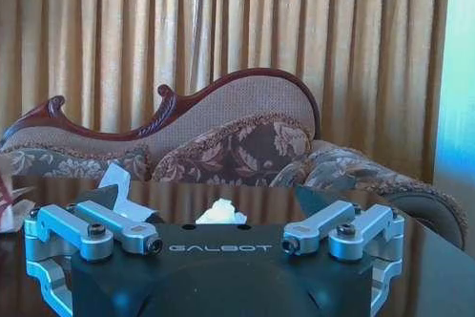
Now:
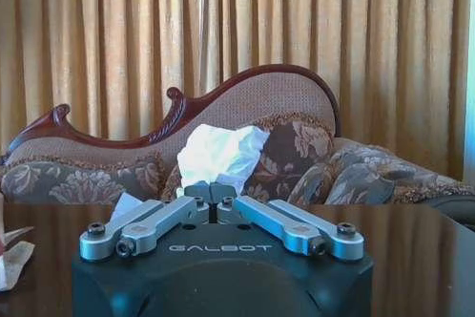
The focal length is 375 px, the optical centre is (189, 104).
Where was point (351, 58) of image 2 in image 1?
[335, 66]
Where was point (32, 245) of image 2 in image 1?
[33, 204]
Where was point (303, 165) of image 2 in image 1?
[281, 163]
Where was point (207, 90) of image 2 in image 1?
[197, 89]
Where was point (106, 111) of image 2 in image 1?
[99, 105]
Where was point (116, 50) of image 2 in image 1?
[112, 47]
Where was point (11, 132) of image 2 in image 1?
[7, 120]
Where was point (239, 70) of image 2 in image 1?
[229, 71]
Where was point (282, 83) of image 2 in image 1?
[267, 86]
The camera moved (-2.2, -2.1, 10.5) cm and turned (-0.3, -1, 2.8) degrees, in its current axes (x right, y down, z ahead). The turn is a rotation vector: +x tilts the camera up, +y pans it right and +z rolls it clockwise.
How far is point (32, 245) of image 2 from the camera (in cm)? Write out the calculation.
In image 1: (33, 204)
Lens distortion: small
With the camera's turn undone = (33, 204) rotated by (0.3, 1, -2.8) degrees = (46, 208)
Disparity in y = 208 − 245 = -37 px
Pixels from centre = 208 − 104 = 104 px
Depth = (focal length × move down − pixels from centre × move ahead) ÷ disparity = (375 × (-2.1) − 104 × 10.5) ÷ (-37) = (-787.5 − 1092) ÷ (-37) = -1879.5 ÷ (-37) = 50.8 cm
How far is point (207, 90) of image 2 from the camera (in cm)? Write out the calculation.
In image 1: (197, 89)
Lens distortion: small
With the camera's turn undone = (197, 89) rotated by (0.3, 1, -2.8) degrees = (203, 86)
Disparity in x = 203 − 207 = -4 px, too small to triangulate
Depth ≈ 234.7 cm
